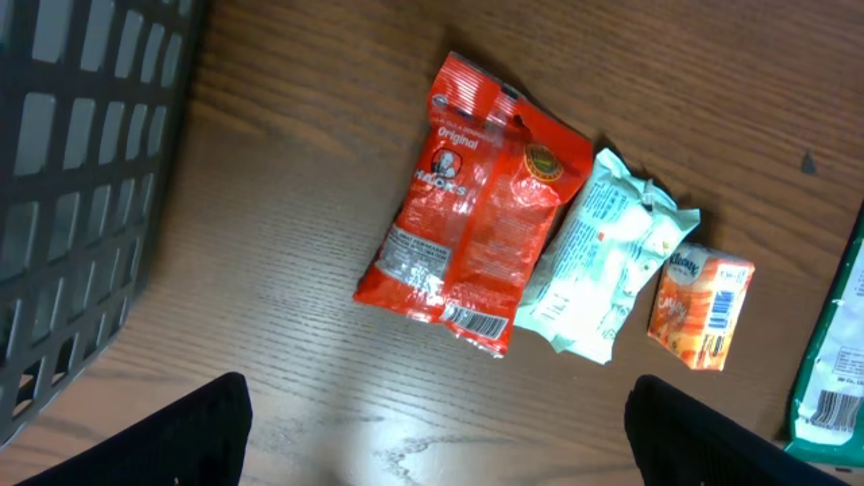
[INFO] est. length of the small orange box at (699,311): 73 mm
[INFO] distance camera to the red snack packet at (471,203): 263 mm
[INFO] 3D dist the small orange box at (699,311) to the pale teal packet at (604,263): 65 mm
